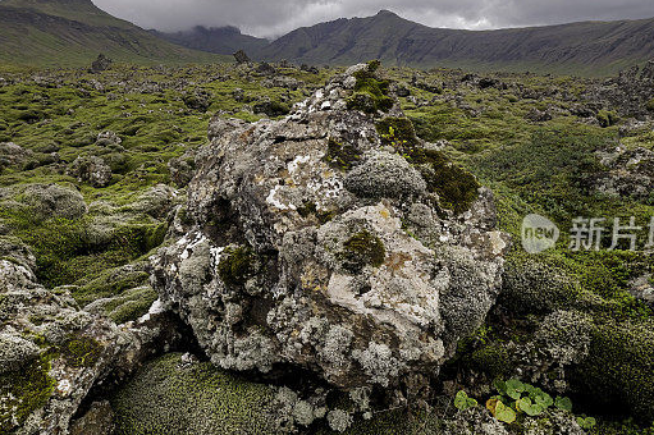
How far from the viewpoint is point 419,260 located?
645 cm

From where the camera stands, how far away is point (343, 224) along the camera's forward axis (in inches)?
260

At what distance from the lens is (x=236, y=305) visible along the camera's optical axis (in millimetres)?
6923

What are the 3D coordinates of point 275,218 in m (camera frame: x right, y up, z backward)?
(-1.09, -0.03, -7.16)

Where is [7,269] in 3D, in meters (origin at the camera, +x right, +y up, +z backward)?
(-8.02, -1.29, -8.11)

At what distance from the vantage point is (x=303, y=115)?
9.86 metres

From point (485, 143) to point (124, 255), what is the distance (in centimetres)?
2909

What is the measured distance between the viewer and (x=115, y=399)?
616cm

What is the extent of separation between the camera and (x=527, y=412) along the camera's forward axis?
256 inches

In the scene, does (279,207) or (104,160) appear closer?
(279,207)

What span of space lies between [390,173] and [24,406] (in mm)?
7508

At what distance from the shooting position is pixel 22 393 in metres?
4.97

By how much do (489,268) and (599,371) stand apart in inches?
103

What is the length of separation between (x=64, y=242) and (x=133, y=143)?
113ft

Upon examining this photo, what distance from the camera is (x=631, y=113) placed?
55.2 metres

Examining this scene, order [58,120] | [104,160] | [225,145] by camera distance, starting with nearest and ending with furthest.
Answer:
1. [225,145]
2. [104,160]
3. [58,120]

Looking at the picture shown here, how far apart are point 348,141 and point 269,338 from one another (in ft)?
16.8

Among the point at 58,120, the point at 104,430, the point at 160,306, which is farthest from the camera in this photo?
the point at 58,120

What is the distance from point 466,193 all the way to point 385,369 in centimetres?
484

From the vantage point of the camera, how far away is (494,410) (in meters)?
6.51

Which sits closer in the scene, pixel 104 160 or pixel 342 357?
pixel 342 357

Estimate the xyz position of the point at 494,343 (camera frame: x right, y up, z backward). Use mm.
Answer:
(3345, -2597, -7602)

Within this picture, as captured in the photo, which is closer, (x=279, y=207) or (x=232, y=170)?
(x=279, y=207)
